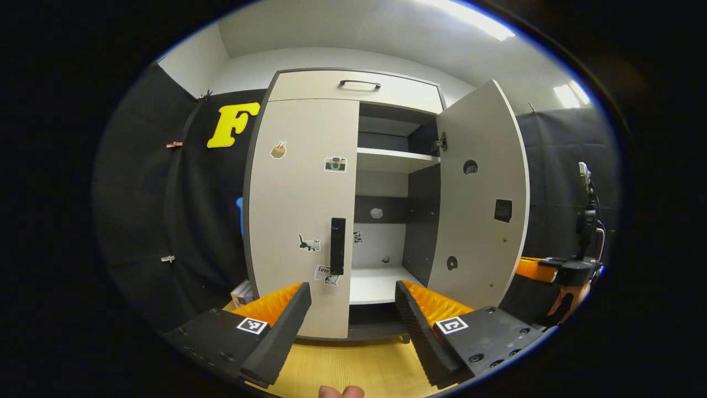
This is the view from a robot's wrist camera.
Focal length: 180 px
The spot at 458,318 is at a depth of six centimetres.
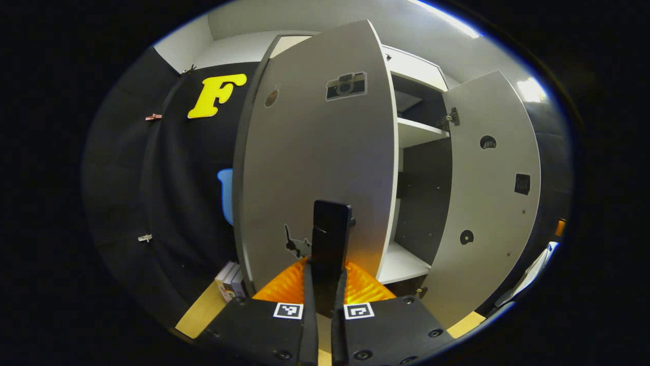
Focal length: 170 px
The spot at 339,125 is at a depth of fourteen centimetres.
